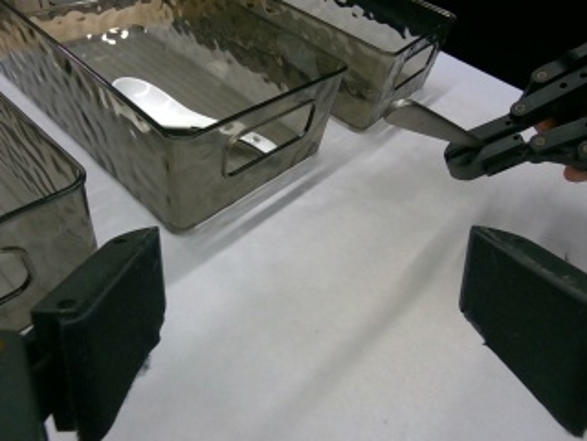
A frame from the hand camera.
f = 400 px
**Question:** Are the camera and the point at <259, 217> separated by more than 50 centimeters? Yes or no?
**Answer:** No.

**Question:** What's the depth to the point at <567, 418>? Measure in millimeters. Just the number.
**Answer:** 72

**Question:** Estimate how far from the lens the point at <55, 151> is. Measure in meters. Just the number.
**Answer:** 0.175

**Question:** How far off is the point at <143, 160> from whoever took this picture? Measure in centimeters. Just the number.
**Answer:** 22.4

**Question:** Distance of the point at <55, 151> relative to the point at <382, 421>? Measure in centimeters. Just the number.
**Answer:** 20.1

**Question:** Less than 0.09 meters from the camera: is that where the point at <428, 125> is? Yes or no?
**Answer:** No.

